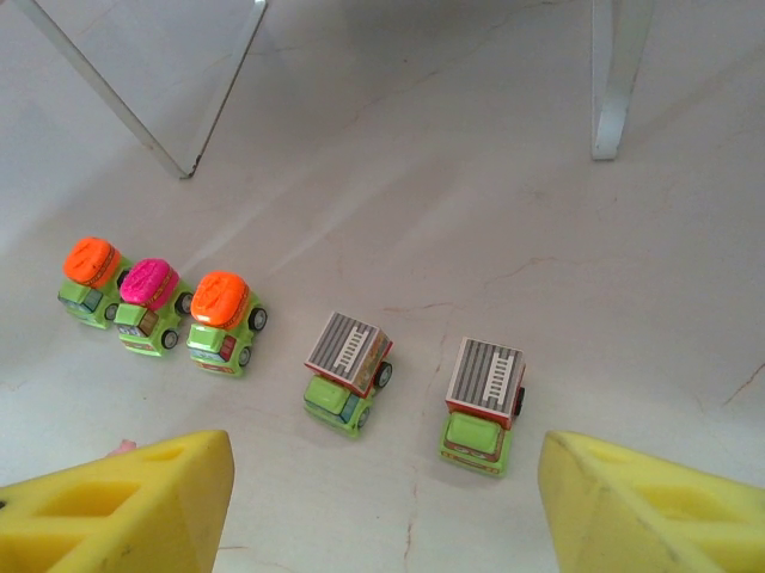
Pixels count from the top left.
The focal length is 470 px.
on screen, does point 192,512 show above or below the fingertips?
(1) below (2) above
1
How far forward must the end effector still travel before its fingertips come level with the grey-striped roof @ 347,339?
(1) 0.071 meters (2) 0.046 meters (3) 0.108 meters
3
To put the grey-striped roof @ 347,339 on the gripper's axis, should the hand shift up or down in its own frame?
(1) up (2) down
2
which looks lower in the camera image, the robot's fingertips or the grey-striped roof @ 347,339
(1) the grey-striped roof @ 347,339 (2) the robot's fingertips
2
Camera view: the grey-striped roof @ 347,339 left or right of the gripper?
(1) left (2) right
1
